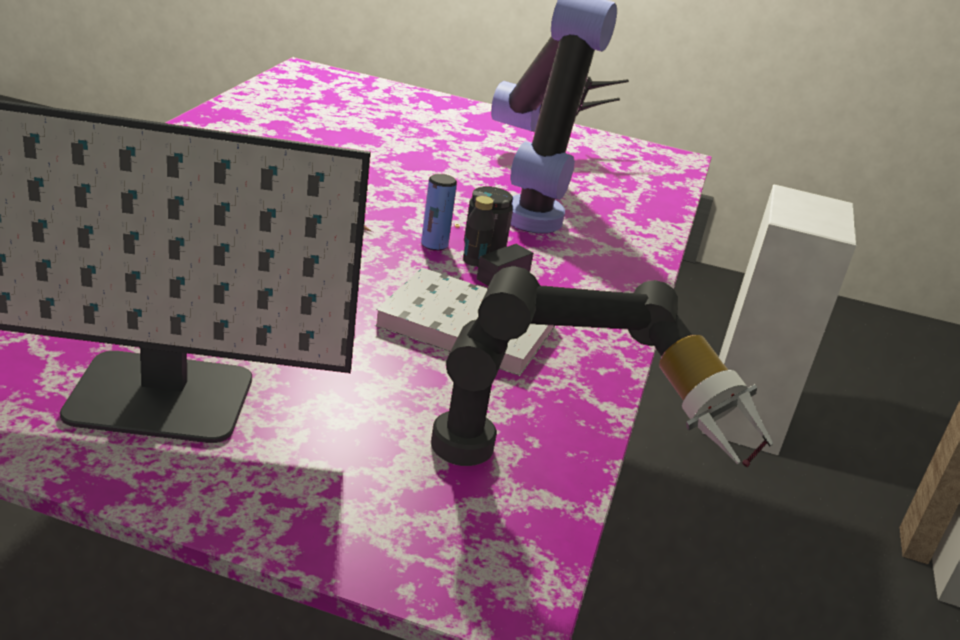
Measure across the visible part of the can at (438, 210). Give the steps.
Actual span ≈ 14.2 cm
Edges: (434, 250), (443, 174)
Span in the image = √((443 − 434)² + (250 − 174)²) = 77 px
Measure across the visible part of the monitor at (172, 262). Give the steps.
Actual span ≈ 39.7 cm
Edges: (152, 435), (188, 126)
Span in the image = √((188 − 152)² + (435 − 126)²) = 311 px
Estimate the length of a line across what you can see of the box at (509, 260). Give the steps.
Actual span ≈ 10.8 cm
Edges: (477, 272), (533, 253)
Span in the image = √((533 − 477)² + (272 − 253)²) = 59 px
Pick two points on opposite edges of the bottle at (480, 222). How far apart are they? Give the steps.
Actual span ≈ 12.8 cm
Edges: (474, 265), (485, 196)
Span in the image = √((485 − 474)² + (265 − 196)²) = 70 px
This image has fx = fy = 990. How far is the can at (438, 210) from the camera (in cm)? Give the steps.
Depth = focal length × actual span ÷ span in the image = 990 × 14.2 ÷ 77 = 182.6 cm
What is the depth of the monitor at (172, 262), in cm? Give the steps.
Depth = focal length × actual span ÷ span in the image = 990 × 39.7 ÷ 311 = 126.4 cm
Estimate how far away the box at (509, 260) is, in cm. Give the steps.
Depth = focal length × actual span ÷ span in the image = 990 × 10.8 ÷ 59 = 181.2 cm
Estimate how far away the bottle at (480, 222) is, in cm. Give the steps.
Depth = focal length × actual span ÷ span in the image = 990 × 12.8 ÷ 70 = 181.0 cm
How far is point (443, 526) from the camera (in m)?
1.196
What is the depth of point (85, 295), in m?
1.249
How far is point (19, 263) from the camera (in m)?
1.227
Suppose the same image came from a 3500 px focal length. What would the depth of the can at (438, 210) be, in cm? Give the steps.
Depth = focal length × actual span ÷ span in the image = 3500 × 14.2 ÷ 77 = 645.5 cm
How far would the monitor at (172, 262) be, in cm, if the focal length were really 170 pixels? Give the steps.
Depth = focal length × actual span ÷ span in the image = 170 × 39.7 ÷ 311 = 21.7 cm
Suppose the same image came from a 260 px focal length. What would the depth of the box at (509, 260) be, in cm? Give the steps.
Depth = focal length × actual span ÷ span in the image = 260 × 10.8 ÷ 59 = 47.6 cm
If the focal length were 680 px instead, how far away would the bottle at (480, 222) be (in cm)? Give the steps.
Depth = focal length × actual span ÷ span in the image = 680 × 12.8 ÷ 70 = 124.3 cm
